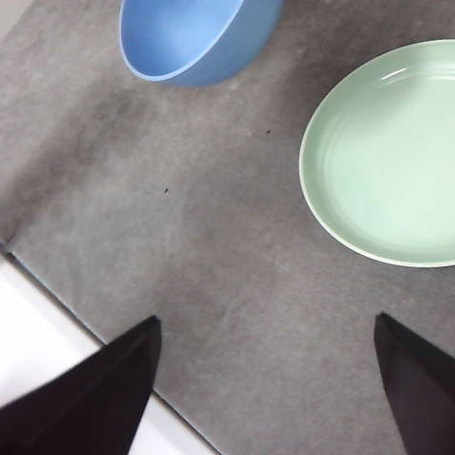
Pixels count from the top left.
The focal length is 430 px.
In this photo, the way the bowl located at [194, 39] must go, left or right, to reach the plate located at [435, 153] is right.
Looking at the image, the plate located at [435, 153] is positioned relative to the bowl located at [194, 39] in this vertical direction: down.
